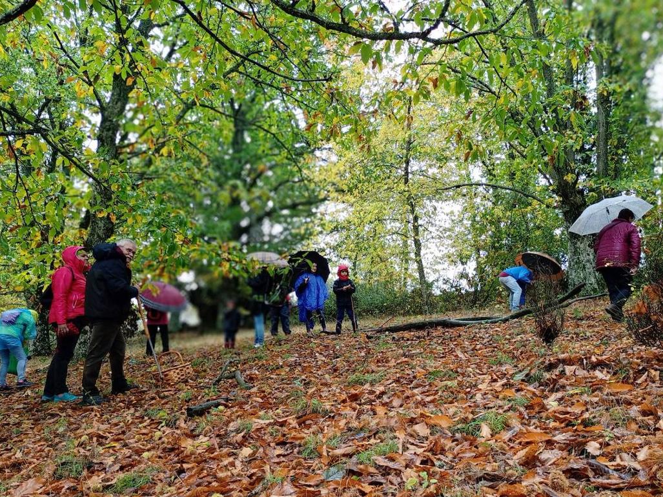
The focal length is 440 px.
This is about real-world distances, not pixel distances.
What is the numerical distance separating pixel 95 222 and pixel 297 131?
478 centimetres

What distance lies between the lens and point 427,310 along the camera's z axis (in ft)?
48.4

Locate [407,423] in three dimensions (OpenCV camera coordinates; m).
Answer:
(0.62, 1.42, 3.55)

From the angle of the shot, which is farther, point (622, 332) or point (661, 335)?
point (622, 332)

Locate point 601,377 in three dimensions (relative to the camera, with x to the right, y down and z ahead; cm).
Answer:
(247, 118, 392)

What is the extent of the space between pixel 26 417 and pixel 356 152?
9552 millimetres

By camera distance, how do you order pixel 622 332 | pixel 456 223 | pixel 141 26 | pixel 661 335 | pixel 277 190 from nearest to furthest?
pixel 277 190 < pixel 661 335 < pixel 622 332 < pixel 141 26 < pixel 456 223

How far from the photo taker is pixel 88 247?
25.1 feet

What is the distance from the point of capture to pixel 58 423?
15.9 feet

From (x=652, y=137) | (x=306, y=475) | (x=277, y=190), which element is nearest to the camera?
(x=652, y=137)

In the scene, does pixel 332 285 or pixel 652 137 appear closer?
pixel 652 137

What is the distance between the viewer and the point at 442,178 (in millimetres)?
14333

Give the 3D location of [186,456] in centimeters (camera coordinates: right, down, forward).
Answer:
(-115, 165, 357)

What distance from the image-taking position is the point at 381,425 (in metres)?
3.55

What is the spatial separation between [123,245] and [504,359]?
4.24 m

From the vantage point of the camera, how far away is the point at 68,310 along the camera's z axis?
5486 mm

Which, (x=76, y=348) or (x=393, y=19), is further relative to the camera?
(x=76, y=348)

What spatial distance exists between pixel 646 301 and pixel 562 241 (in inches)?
494

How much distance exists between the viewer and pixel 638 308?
13.5 feet

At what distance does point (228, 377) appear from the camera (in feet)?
19.2

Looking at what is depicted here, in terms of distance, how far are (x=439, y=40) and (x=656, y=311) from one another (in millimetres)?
3138

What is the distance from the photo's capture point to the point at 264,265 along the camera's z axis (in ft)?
4.48

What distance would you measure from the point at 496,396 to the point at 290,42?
4.13 metres
